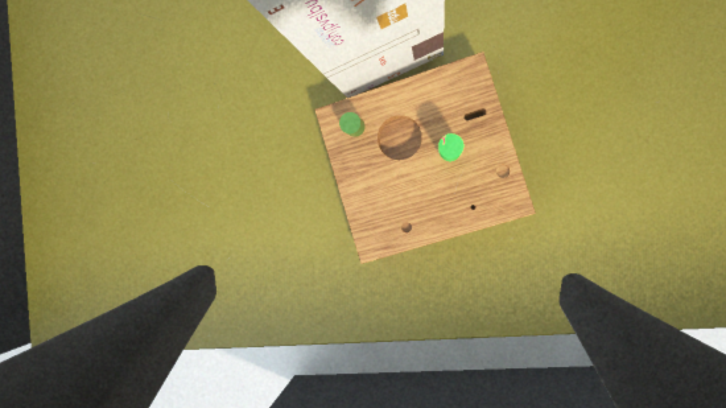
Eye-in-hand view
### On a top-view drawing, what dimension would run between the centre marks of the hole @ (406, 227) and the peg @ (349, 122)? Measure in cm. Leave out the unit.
9.7

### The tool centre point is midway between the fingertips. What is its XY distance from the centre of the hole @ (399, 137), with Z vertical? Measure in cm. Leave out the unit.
7.3

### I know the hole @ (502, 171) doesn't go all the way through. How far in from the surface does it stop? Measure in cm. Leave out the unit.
0.3

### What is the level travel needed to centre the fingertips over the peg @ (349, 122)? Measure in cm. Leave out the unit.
9.9

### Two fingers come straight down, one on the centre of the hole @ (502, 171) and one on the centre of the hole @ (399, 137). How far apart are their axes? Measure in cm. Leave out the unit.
9.0

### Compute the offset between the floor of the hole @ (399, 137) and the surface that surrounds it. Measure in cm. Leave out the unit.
1.6

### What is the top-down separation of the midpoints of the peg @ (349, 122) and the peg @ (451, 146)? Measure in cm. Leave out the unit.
8.4

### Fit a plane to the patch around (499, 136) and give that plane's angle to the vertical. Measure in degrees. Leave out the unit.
90

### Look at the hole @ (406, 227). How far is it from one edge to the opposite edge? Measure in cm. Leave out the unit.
0.9

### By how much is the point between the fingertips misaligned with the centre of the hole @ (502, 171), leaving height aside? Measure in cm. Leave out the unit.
7.8

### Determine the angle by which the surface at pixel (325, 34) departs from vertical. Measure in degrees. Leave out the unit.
0

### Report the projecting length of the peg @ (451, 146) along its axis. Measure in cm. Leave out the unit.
3.7

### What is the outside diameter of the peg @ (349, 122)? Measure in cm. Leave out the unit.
1.8

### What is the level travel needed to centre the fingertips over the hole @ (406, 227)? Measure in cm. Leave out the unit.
1.5

